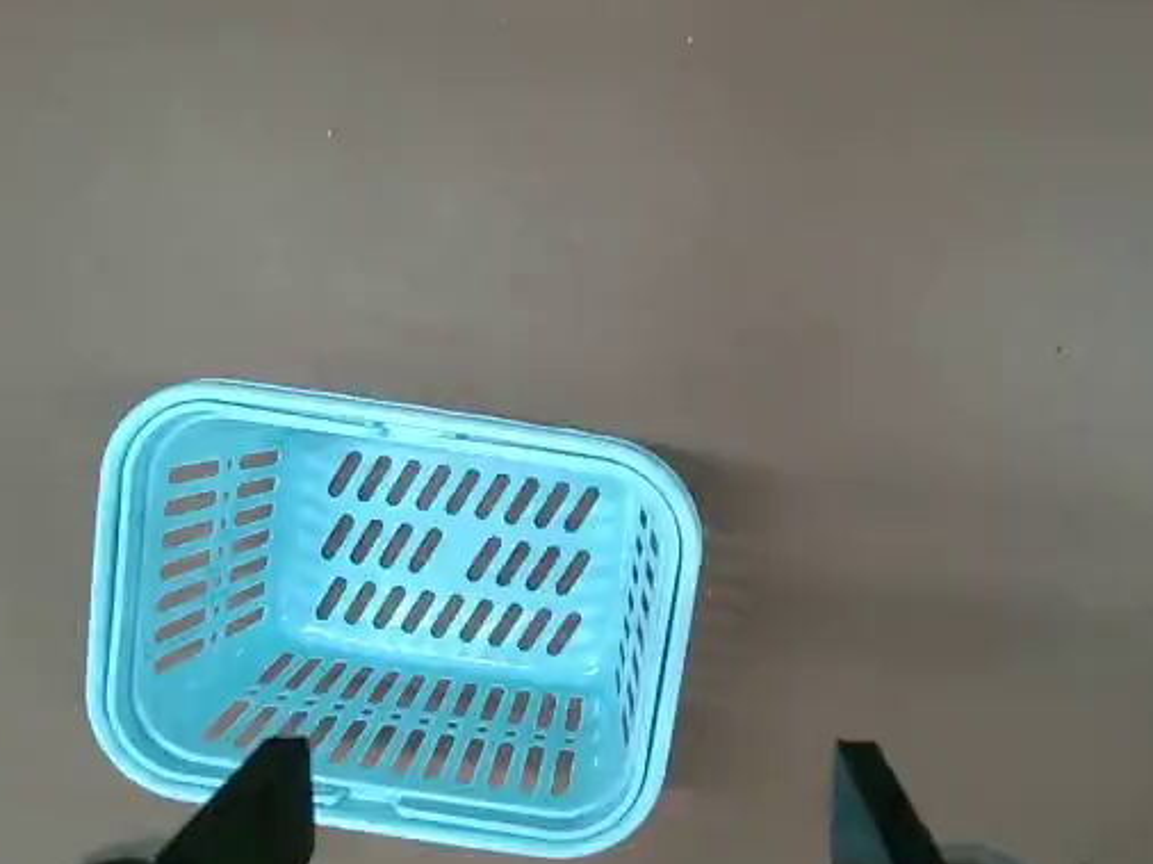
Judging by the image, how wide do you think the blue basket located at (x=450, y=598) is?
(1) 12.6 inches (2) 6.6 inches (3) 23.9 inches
1
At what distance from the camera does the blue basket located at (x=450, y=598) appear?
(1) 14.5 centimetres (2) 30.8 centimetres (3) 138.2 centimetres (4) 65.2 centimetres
4
